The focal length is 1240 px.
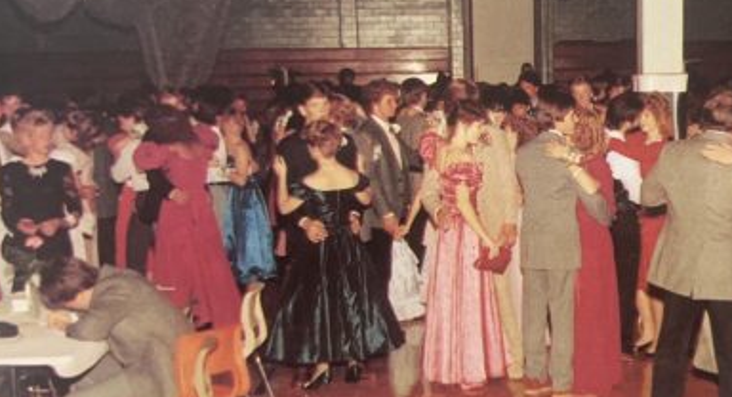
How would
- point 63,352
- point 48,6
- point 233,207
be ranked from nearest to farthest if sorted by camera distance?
point 63,352
point 233,207
point 48,6

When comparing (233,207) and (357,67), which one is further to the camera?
(357,67)

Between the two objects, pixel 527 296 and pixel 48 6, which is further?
pixel 48 6

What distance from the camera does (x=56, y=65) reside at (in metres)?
13.9

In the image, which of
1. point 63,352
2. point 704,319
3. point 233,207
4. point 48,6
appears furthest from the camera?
point 48,6

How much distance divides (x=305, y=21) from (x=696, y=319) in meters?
9.44

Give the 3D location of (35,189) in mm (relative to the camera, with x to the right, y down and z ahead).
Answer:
(-1739, -46, 6622)

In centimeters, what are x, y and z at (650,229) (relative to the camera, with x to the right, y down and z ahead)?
(165, 18, 710)

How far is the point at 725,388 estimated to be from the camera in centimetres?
542

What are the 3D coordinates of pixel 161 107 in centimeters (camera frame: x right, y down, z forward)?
(-118, -52, 721)

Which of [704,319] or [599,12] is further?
[599,12]

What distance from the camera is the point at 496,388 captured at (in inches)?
265

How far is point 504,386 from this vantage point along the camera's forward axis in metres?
6.76

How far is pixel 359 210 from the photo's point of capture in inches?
268

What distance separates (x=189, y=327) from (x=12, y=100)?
4291mm

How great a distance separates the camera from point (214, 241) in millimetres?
7228

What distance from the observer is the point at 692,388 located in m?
6.63

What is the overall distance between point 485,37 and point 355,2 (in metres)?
1.57

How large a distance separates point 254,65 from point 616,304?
27.6 ft

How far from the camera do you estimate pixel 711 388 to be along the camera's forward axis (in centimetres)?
661

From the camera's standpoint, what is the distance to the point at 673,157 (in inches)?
211

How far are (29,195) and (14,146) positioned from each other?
90 centimetres

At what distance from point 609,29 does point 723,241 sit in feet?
30.4
